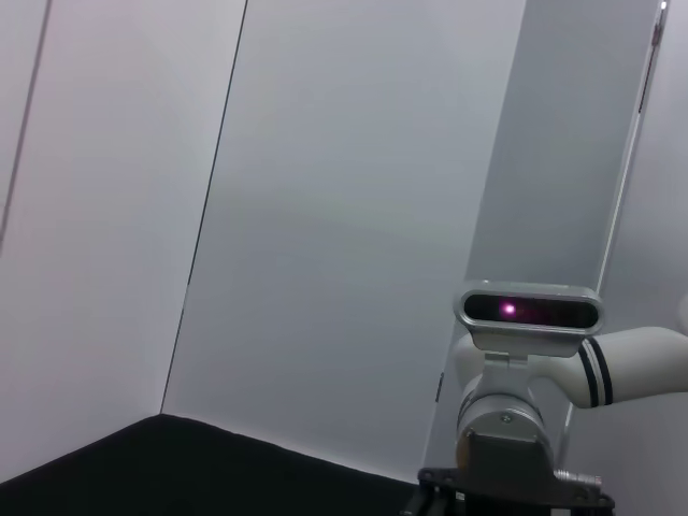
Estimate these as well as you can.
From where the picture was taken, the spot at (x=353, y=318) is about 36.2 inches away.
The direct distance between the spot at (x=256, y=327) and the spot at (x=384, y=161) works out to 11.7 inches.
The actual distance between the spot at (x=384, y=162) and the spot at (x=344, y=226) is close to 4.1 inches.
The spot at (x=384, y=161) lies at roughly 35.8 inches from the camera.
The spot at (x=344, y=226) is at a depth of 36.1 inches.
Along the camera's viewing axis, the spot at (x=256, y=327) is 36.9 inches out.
